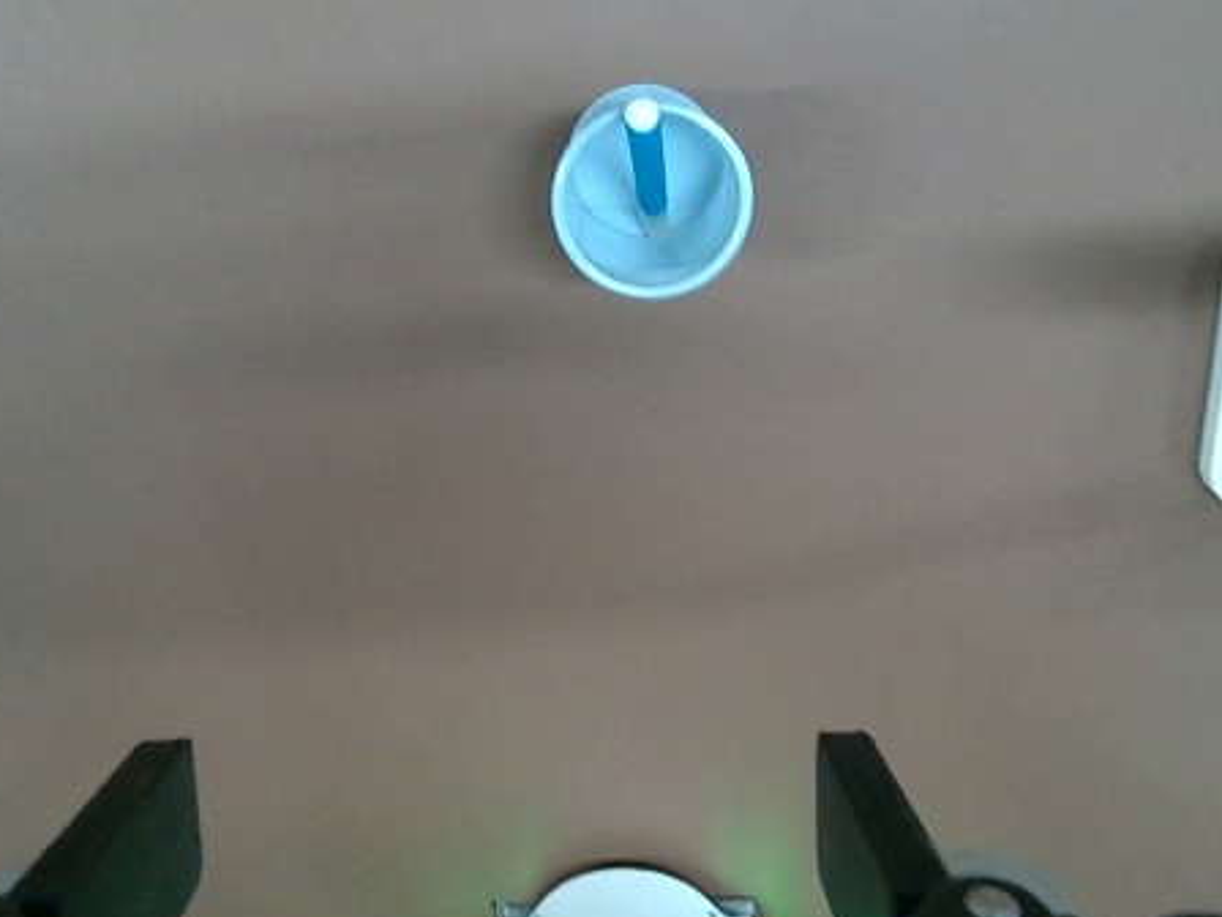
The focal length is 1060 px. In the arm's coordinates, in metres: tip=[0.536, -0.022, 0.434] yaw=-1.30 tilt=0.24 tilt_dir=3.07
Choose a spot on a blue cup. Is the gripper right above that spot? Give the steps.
Blue cup: pixel (694, 246)
Where the gripper would land: (611, 213)
Error right in the picture ≈ 0.043 m
Error up in the picture ≈ -0.008 m
Picture right, in the arm's axes = (cos(yaw), sin(yaw)) = (cos(-1.30), sin(-1.30)) = (0.267, -0.964)
Picture up, in the arm's axes = (-sin(yaw), cos(yaw)) = (0.964, 0.267)
Move = error right × picture right + error up × picture up = 0.043 × (0.267, -0.964) + (-0.008) × (0.964, 0.267) = (0.004, -0.044) m
Goal = tip + move = (0.536, -0.022) + (0.004, -0.044) = (0.540, -0.066) m
Distance to move = √(0.004² + (-0.044)²) = 0.044 m
Lined up (within 0.02 m)? 0.044 ≥ 0.02, so no
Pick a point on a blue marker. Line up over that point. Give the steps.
Blue marker: pixel (650, 165)
Where the gripper would land: (611, 213)
Error right in the picture ≈ 0.022 m
Error up in the picture ≈ 0.037 m
Picture right, in the arm's axes = (cos(yaw), sin(yaw)) = (cos(-1.30), sin(-1.30)) = (0.267, -0.964)
Picture up, in the arm's axes = (-sin(yaw), cos(yaw)) = (0.964, 0.267)
Move = error right × picture right + error up × picture up = 0.022 × (0.267, -0.964) + 0.037 × (0.964, 0.267) = (0.042, -0.011) m
Goal = tip + move = (0.536, -0.022) + (0.042, -0.011) = (0.578, -0.033) m
Distance to move = √(0.042² + (-0.011)²) = 0.043 m
Lined up before moving (within 0.02 m)? 0.043 ≥ 0.02, so no
